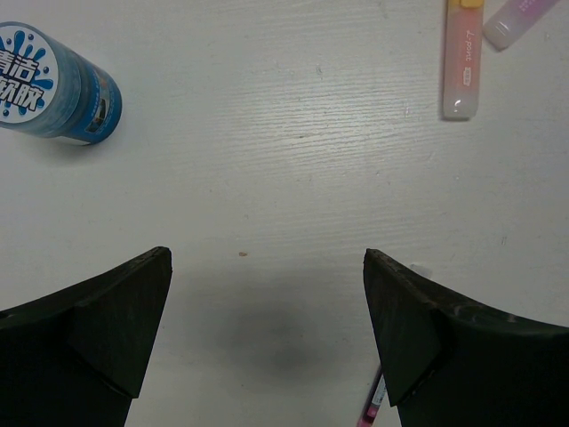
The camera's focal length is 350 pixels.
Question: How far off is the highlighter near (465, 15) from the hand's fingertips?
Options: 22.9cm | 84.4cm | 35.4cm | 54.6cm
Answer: 22.9cm

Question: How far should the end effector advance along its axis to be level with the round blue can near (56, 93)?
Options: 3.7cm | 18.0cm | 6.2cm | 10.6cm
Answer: 10.6cm

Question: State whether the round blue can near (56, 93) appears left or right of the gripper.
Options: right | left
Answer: left

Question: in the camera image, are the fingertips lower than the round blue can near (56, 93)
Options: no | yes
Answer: yes

